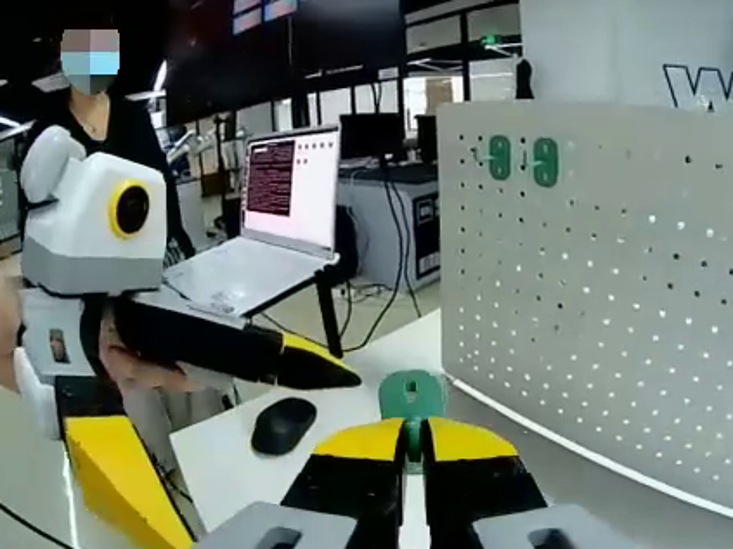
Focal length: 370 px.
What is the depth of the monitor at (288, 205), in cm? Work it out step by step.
Real size ≈ 23.5 cm
Edges: (286, 245), (293, 132)
Size in pixels = √((293 - 286)² + (245 - 132)²) = 113 px
Distance = focal length × real size / size in pixels = 370 × 23.5 / 113 = 76.9 cm
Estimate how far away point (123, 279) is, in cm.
13.9
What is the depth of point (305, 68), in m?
0.525
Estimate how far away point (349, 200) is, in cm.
260.9
